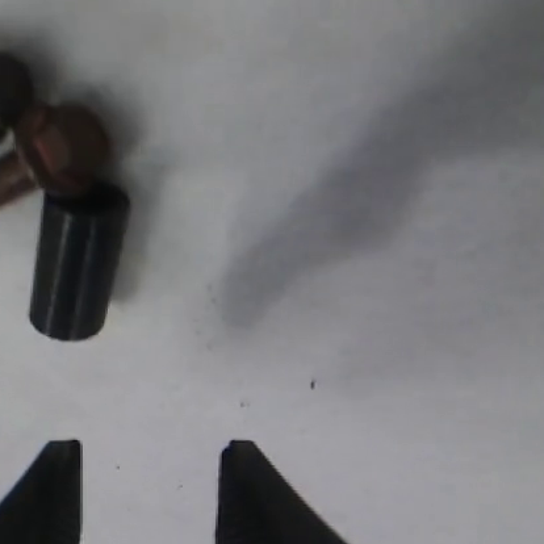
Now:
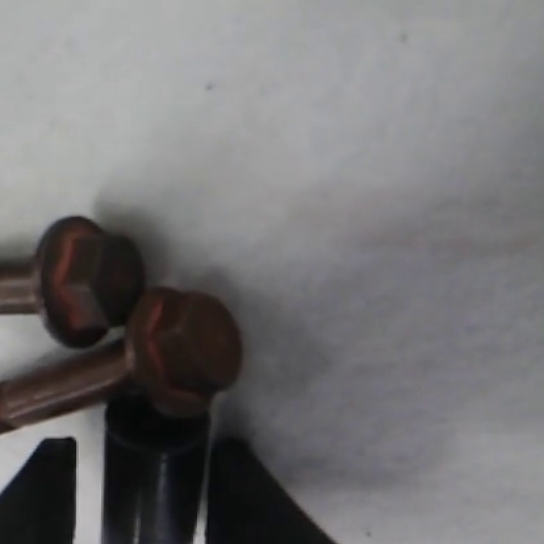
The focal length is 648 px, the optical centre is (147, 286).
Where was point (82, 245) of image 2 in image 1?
out of view
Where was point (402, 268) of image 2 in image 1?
[229, 79]
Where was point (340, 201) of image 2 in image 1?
[181, 24]
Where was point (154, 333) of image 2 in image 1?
[38, 130]
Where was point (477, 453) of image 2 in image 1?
[291, 232]
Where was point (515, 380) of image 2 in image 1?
[312, 167]
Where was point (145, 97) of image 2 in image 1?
out of view
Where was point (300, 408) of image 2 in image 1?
[163, 208]
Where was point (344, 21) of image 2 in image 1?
out of view
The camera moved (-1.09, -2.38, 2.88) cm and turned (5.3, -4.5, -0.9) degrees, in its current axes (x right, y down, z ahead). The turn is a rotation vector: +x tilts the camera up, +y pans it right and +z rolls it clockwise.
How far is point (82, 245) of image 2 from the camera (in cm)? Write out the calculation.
In image 1: out of view, so can't triangulate
Depth by eye ≈ 9.2 cm
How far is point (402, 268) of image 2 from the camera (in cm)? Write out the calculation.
In image 1: (229, 79)
Lens distortion: small
Without the rotation = (229, 79) rotated by (-5.3, 4.5, 0.9) degrees = (281, 143)
Parallax in y = 143 − 268 = -125 px
Pixels from centre = 143 − 286 = -143 px
Depth = (focal length × move down − pixels from centre × move ahead) / parallax = (648 × (-2.38) − (-143) × 2.88) / (-125) = (-1542.24 − (-411.84)) / (-125) = -1130.4 / (-125) = 9.0 cm
